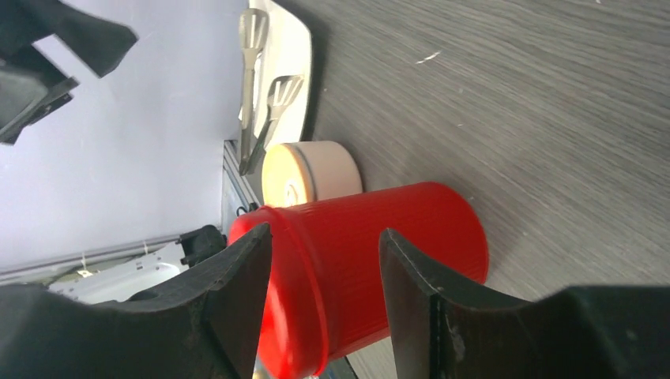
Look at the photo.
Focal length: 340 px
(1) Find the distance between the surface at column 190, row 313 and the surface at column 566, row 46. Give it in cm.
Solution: That's roughly 22.3 cm.
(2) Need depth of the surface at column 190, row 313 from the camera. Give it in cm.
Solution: Looks like 6.3 cm.
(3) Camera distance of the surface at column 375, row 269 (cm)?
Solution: It's about 19.8 cm away.
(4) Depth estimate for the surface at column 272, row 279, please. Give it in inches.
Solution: Roughly 7.0 in from the viewpoint.
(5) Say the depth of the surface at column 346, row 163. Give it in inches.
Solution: 14.1 in, roughly.
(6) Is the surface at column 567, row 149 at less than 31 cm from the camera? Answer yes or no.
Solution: Yes
